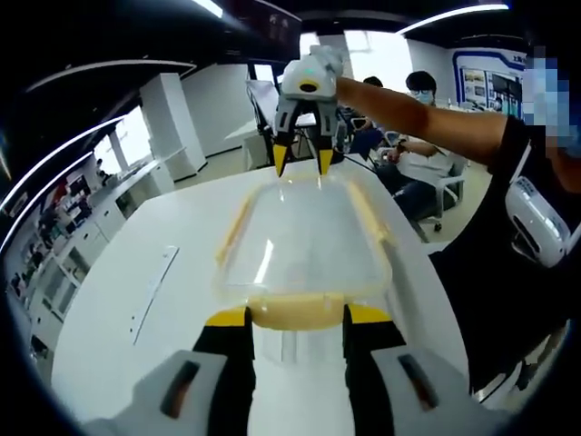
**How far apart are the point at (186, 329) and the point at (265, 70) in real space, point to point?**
4.608 metres

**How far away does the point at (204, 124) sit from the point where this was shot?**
3.966 metres

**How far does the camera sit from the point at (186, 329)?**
0.253 metres

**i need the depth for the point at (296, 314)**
0.105 metres

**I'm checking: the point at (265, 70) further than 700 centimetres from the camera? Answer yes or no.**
no

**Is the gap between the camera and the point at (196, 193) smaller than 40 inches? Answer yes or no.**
yes

